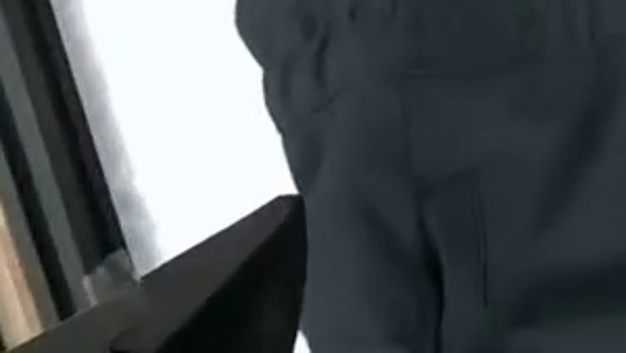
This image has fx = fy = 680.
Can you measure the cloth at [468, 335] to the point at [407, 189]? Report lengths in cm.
4.2 cm
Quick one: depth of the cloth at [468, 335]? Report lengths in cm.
17.8 cm
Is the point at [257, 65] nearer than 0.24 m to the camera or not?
yes
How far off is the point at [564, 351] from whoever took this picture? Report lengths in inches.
6.6 in
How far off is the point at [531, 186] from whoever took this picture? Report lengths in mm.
165 mm
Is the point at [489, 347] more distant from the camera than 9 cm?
yes
